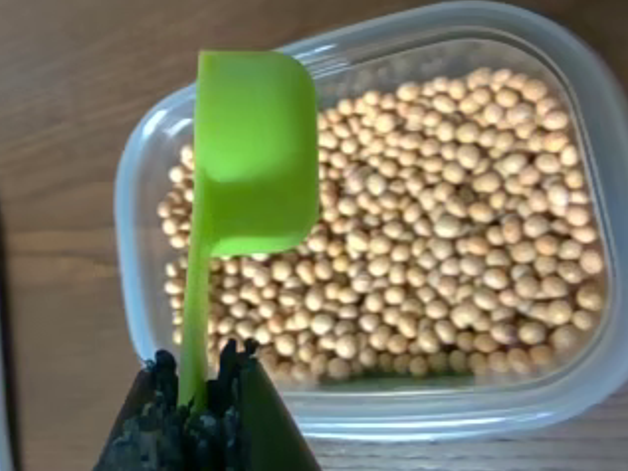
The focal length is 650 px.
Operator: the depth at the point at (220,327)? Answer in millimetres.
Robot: Roughly 228 millimetres
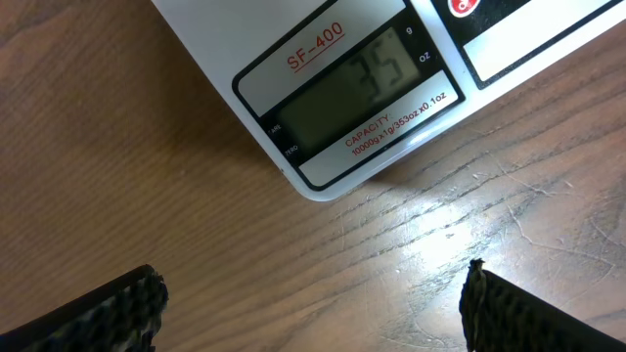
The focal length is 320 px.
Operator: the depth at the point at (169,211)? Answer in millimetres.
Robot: Roughly 162 millimetres
